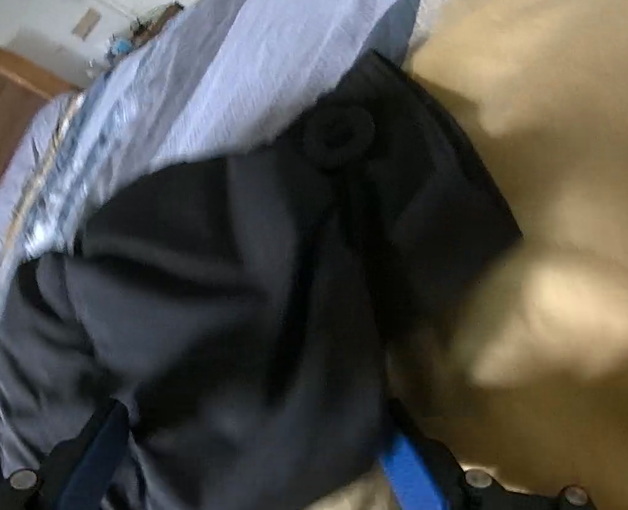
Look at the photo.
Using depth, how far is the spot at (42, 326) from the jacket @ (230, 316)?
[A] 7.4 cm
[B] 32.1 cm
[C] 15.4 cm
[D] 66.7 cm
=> A
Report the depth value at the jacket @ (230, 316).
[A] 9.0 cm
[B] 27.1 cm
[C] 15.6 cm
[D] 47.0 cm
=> A
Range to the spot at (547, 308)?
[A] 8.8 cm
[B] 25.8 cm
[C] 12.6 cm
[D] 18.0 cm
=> A
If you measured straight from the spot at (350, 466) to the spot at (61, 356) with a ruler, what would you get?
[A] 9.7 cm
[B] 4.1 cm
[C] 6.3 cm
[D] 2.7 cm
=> A
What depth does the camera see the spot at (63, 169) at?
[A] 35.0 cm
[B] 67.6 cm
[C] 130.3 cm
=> B
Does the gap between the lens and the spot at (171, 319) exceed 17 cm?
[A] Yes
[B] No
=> B
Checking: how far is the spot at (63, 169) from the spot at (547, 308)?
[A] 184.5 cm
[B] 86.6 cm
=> B
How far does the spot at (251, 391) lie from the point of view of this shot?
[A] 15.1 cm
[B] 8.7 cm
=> B
